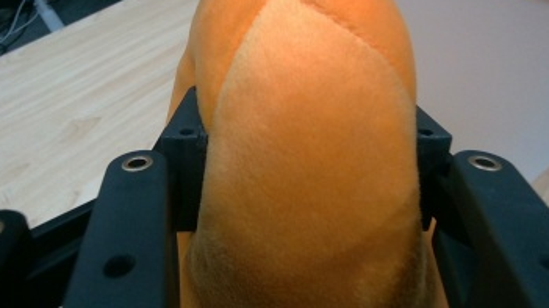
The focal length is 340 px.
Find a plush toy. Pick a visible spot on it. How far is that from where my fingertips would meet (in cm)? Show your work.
Where the fingertips would meet: pixel (285, 105), depth ≈ 10.8 cm
Plush toy: pixel (305, 239), depth ≈ 6.9 cm
Forward = object depth - fingertip depth = 6.9 - 10.8 = -3.9 cm
Right of the fingertips ≈ 0.2 cm
Down from the fingertips ≈ 2.9 cm
Total distance = √(forward² + right² + down²) = √((-3.9)² + 0.2² + 2.9²) = 4.9 cm
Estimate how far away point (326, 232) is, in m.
0.069
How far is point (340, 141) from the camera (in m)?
0.070
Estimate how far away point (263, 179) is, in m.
0.070
